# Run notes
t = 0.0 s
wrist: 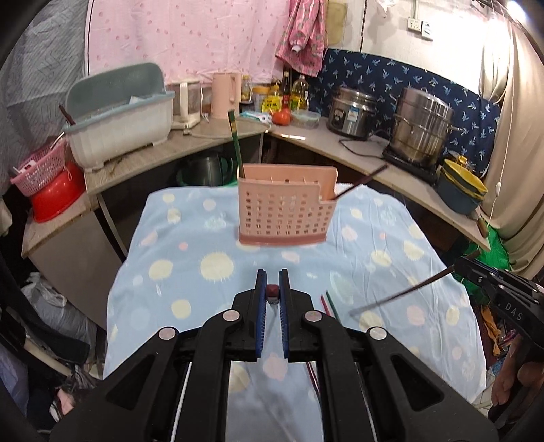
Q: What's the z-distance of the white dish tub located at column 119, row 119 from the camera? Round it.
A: 46 cm
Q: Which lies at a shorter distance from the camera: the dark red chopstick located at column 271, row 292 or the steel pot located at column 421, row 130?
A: The dark red chopstick
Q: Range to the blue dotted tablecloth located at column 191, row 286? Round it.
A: 33 cm
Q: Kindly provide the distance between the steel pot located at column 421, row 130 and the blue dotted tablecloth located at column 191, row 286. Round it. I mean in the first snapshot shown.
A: 96 cm
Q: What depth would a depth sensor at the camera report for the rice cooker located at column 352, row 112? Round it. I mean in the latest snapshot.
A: 90 cm
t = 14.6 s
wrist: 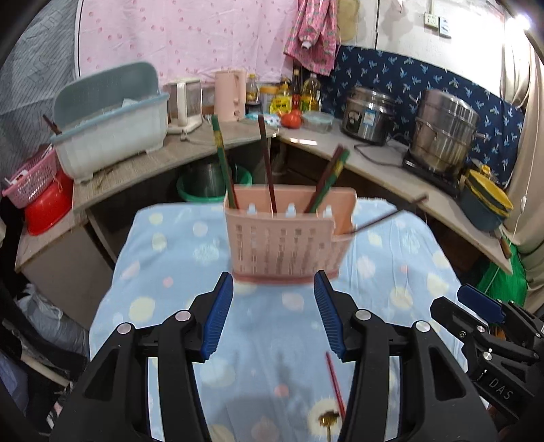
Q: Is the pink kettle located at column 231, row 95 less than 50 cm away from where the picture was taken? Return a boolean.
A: False
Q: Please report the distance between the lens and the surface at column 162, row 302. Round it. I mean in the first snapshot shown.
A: 30 cm
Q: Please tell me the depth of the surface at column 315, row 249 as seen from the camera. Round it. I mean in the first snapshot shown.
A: 42 cm
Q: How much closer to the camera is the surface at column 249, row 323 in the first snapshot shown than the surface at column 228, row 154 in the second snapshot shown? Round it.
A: 78 cm
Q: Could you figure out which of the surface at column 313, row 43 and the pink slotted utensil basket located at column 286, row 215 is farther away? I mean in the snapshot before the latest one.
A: The surface at column 313, row 43
